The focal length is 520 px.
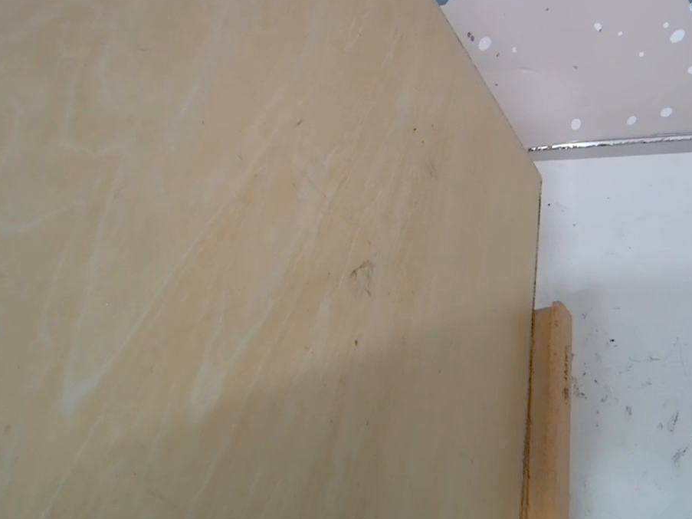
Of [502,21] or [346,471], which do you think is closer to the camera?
[346,471]

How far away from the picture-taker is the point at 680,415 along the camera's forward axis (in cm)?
31.3

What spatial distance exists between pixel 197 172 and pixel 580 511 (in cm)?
28.4

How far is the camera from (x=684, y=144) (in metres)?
0.448

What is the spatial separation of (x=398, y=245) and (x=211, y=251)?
3.80 inches

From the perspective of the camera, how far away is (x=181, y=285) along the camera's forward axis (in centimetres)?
14.7

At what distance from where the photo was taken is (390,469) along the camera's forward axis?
0.194 metres

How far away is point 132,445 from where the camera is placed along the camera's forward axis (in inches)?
5.06

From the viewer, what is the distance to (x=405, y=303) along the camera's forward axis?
224 millimetres

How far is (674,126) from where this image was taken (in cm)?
47.0

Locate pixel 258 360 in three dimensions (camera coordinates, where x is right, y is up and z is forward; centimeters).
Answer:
(-2.6, -2.9, 16.0)

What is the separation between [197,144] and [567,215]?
35.7 centimetres

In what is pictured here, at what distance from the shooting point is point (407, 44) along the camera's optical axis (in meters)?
0.276

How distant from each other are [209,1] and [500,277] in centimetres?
20.5

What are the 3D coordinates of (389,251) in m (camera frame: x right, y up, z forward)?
(0.020, 0.003, 0.224)

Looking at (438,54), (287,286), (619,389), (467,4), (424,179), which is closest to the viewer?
(287,286)

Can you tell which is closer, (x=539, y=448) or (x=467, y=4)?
(x=539, y=448)

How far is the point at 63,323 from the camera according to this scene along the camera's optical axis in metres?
0.124

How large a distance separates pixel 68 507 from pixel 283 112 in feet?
0.435

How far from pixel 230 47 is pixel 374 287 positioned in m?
0.098

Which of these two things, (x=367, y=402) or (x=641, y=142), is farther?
(x=641, y=142)

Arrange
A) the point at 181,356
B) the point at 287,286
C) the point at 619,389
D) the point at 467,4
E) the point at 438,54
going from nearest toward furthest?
the point at 181,356
the point at 287,286
the point at 438,54
the point at 619,389
the point at 467,4

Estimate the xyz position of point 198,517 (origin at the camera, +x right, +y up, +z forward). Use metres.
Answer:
(-0.038, -0.062, 0.136)
